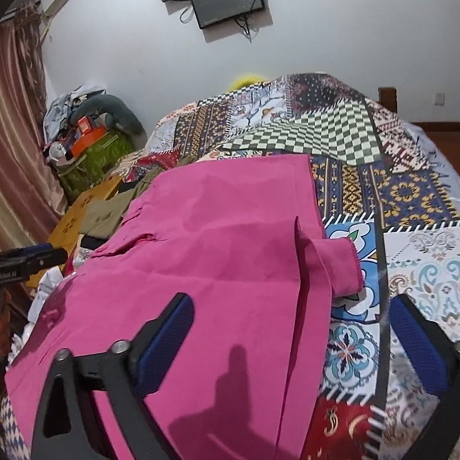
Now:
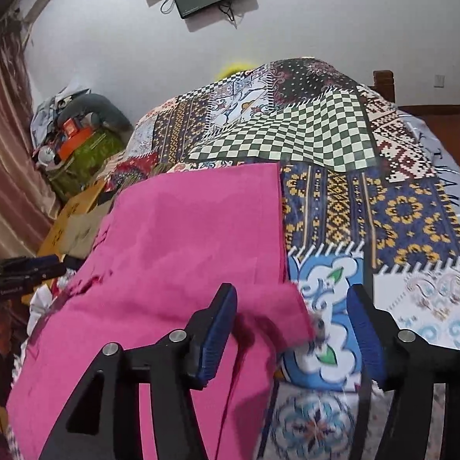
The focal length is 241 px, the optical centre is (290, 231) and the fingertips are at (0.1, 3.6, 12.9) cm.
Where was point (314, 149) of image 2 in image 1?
[329, 148]
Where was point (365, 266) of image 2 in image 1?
[376, 228]
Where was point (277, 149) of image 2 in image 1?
[299, 144]
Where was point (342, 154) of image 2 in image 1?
[353, 152]
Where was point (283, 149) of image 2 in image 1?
[305, 145]
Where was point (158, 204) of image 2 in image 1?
[198, 180]
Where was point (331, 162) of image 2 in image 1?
[344, 157]
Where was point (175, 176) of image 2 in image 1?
[212, 161]
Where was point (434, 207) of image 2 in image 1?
[429, 189]
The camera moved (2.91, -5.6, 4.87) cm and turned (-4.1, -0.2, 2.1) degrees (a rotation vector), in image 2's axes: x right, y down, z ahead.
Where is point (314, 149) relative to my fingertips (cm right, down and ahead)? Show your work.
Same point in image 1: (329, 148)
Lens distortion: too large to triangulate
Depth ≈ 34.0 cm
Right of the camera ≈ 3.6 cm
Down from the camera ≈ -12.0 cm
Offset = (right, down, depth) - fingertips = (3.6, -12.0, 34.0) - (0.1, 3.6, 12.9) = (3.5, -15.6, 21.1) cm
Would the fingertips close on that exact spot? no
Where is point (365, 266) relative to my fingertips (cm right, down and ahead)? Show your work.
Same point in image 1: (376, 228)
Lens distortion: small
Without the rotation = (376, 228) rotated by (4.1, 0.2, -2.1) degrees = (377, 208)
Parallax in y = 208 - 266 = -58 px
Pixels from centre = 208 - 231 = -23 px
Depth = (focal length · move down - pixels from centre · move ahead) / parallax = (241 · (-5.6) - (-23) · 4.87) / (-58) = (-1349.6 - (-112.01)) / (-58) = -1237.59 / (-58) = 21.3 cm
Right of the camera ≈ 6.9 cm
Down from the camera ≈ 3.2 cm
Offset = (right, down, depth) - fingertips = (6.9, 3.2, 21.3) - (0.1, 3.6, 12.9) = (6.8, -0.4, 8.4) cm
Would the fingertips close on that exact spot? no
